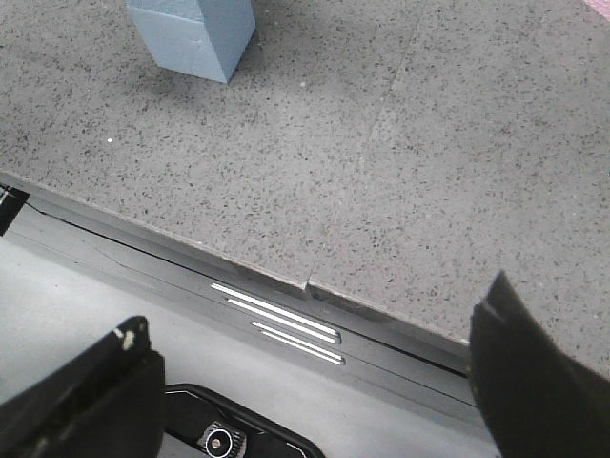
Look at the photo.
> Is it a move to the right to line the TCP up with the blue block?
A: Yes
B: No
B
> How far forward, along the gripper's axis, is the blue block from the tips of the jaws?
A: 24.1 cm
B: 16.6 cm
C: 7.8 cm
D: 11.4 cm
A
